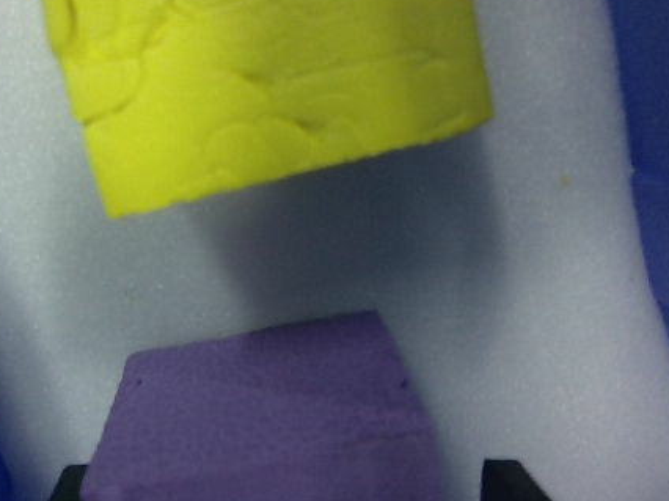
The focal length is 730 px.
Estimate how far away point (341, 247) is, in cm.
17.3
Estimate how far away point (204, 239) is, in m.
0.170
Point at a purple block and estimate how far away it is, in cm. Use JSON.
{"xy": [269, 481], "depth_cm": 12.8}
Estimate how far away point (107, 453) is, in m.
0.136
